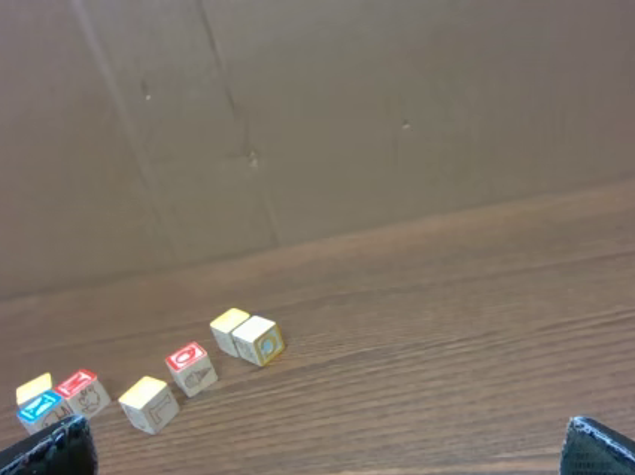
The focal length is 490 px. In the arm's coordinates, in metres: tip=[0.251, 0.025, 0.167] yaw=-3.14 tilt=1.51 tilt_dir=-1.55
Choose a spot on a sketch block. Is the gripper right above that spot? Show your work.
Sketch block: pixel (148, 402)
Going straight down, the gripper lands: below the image
Gap right in the image: about -0.187 m
Gap up in the image: about 0.214 m
Image right, in the arm's axes = (cos(yaw), sin(yaw)) = (cos(-3.14), sin(-3.14)) = (-1.000, -0.002)
Image up, in the arm's axes = (-sin(yaw), cos(yaw)) = (0.002, -1.000)
Move = gap right * image right + gap up * image up = -0.187 * (-1.000, -0.002) + 0.214 * (0.002, -1.000) = (0.187, -0.214) m
New position = tip + move = (0.251, 0.025) + (0.187, -0.214) = (0.438, -0.189) m
Distance to move = sqrt(0.187^2 + (-0.214)^2) = 0.284 m
Lined up (within 0.02 m)? 0.284 >= 0.02, so no
